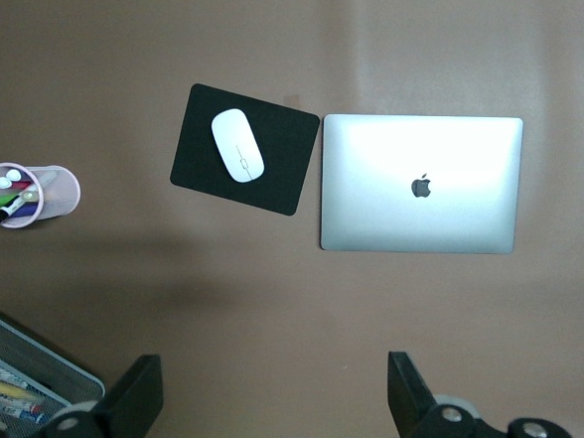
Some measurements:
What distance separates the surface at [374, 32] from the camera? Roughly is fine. I'd say 0.57 metres.
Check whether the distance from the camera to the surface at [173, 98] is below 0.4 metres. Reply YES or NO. NO
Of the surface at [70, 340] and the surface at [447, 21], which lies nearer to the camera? Going with the surface at [447, 21].
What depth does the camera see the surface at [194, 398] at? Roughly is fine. The surface at [194, 398] sits about 0.66 metres away.
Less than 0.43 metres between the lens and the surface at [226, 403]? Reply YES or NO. NO
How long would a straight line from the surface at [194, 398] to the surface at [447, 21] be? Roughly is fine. Roughly 0.73 metres in a straight line.
